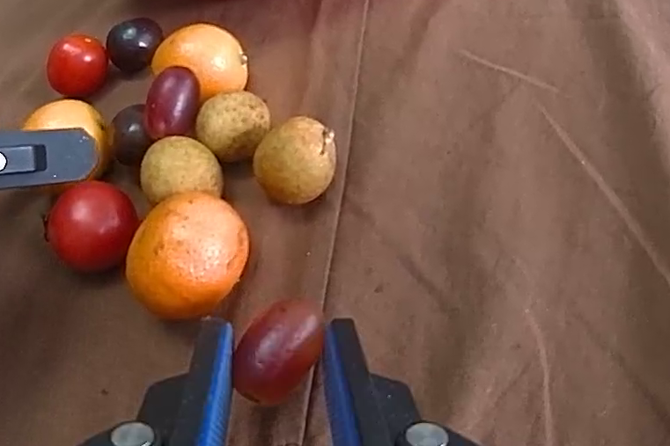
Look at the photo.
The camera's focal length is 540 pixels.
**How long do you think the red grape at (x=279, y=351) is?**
About 2.8 centimetres, I think.

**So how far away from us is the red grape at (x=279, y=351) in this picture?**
It's about 12.4 centimetres away.

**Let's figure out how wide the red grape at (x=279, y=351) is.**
Just about 1.9 centimetres.

